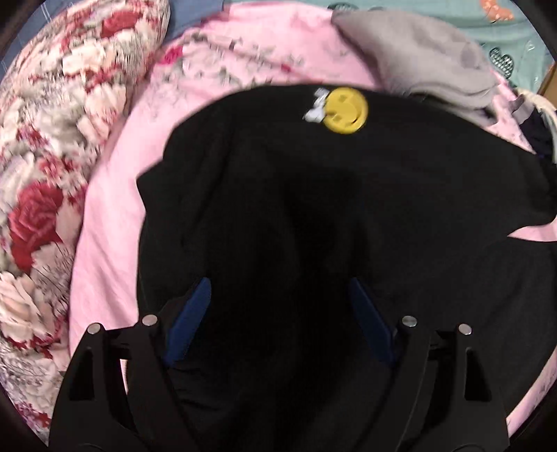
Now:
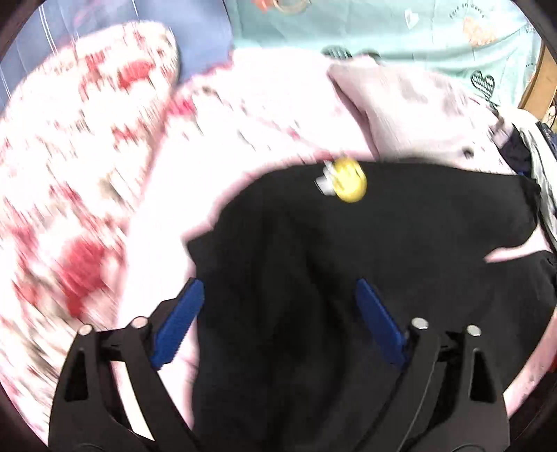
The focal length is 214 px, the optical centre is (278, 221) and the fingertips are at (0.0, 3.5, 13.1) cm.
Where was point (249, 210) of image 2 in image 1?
[213, 135]
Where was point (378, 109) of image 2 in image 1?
[387, 46]
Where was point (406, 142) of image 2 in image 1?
[419, 81]
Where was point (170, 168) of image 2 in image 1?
[146, 111]
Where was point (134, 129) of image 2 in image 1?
[107, 68]
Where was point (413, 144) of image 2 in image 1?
[426, 86]
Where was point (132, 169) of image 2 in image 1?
[101, 110]
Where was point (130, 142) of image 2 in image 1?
[104, 85]
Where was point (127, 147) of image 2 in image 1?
[100, 89]
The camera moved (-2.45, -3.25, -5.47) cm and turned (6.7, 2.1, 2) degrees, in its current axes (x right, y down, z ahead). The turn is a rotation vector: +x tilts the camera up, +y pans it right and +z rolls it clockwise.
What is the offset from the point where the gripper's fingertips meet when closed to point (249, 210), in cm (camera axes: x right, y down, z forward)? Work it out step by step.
Same point in image 1: (213, 135)
Lens distortion: too large to triangulate
Depth by eye: about 21.1 cm
Right of the camera = (x - centre x) * depth / focal length = (249 - 278) * 21.1 / 214 = -2.9 cm
Down from the camera = (y - centre y) * depth / focal length = (210 - 221) * 21.1 / 214 = -1.1 cm
Offset = (right, down, depth) - fingertips = (-2.9, -1.1, 21.1) - (0.0, 3.5, 13.1) = (-2.9, -4.6, 8.0) cm
Between the fingers? no
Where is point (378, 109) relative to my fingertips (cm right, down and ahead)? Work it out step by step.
Same point in image 1: (387, 46)
Lens distortion: too large to triangulate
Depth by eye: about 24.1 cm
Right of the camera: about 13.7 cm
Down from the camera: about -15.4 cm
Offset = (right, down, depth) - fingertips = (13.7, -15.4, 24.1) - (0.0, 3.5, 13.1) = (13.7, -18.9, 11.0) cm
Between the fingers? no
